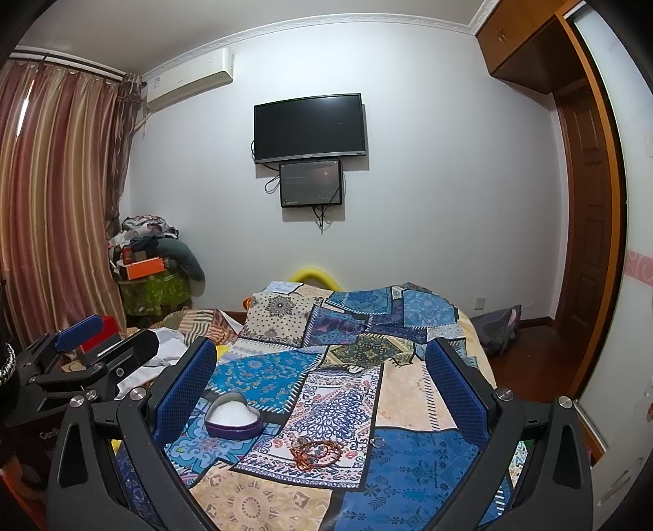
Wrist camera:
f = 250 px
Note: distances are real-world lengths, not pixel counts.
A straight line from pixel [398, 249] to pixel [121, 313] would be 2.1 m long.
In camera coordinates, pixel [356, 237] has a depth of 1.6 m.
Between pixel [443, 466] and pixel [398, 249], the one lying at greater depth is pixel [398, 249].
By my estimate, pixel [202, 213] is 1.8 m from the camera.
